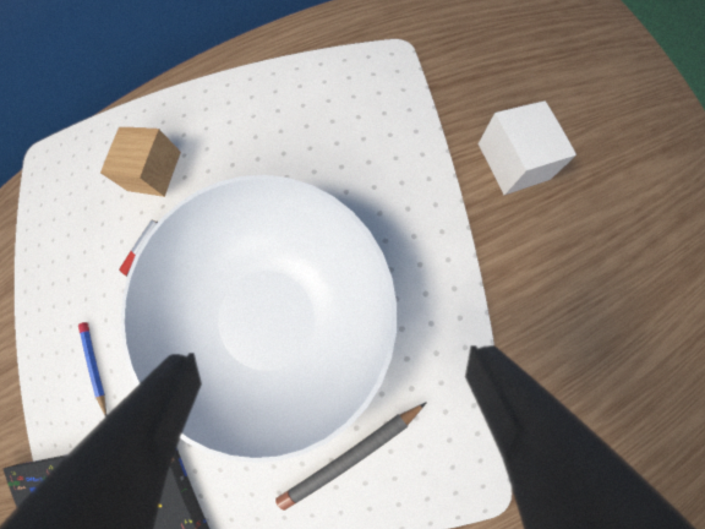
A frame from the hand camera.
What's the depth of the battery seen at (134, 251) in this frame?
0.276 m.
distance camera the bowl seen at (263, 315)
0.274 m.
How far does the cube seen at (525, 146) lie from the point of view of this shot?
0.251 m.
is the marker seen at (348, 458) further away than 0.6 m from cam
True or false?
False.
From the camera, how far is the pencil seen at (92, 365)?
0.265 m.
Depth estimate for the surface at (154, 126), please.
0.315 m.
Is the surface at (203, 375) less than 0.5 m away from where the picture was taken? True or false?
True.
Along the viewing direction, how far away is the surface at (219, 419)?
0.239 m.
